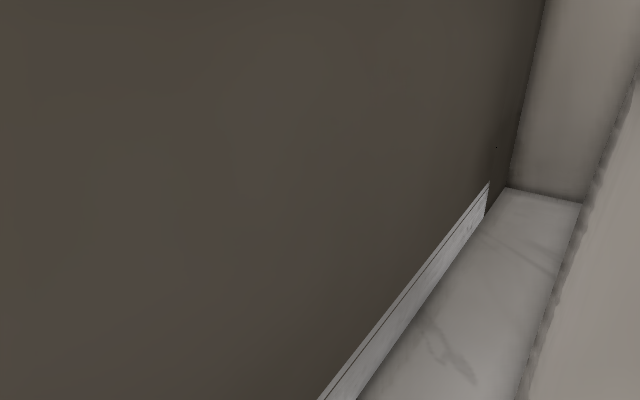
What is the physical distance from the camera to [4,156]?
125 mm

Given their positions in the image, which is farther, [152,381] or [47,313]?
[152,381]

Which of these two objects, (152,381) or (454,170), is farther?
(454,170)

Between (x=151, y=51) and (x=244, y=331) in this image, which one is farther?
(x=244, y=331)

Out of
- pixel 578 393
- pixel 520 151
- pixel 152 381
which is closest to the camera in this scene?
pixel 578 393

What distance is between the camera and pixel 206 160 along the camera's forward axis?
0.192 m

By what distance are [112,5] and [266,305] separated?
0.241 m

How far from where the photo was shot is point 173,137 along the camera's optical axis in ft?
0.567

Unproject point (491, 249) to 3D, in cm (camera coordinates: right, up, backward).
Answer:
(44.7, -12.9, -75.2)

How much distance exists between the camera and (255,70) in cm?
19.9

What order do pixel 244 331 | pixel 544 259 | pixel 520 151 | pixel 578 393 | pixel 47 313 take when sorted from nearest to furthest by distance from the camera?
pixel 578 393, pixel 47 313, pixel 244 331, pixel 544 259, pixel 520 151

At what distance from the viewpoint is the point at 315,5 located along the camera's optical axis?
220 mm

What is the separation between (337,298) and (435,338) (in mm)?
337

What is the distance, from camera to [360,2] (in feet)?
0.832

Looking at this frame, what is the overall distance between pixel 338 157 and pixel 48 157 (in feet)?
0.703

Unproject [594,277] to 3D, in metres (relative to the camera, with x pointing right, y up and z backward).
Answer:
(0.129, -0.037, -0.136)

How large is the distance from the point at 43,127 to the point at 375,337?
19.92 inches

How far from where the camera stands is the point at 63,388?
167 mm

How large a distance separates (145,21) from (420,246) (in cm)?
50.7

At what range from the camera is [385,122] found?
0.335m

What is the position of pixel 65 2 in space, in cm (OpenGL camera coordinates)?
(-11.1, 8.6, -12.6)

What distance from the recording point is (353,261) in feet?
1.214

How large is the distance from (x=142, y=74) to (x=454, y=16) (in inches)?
15.76
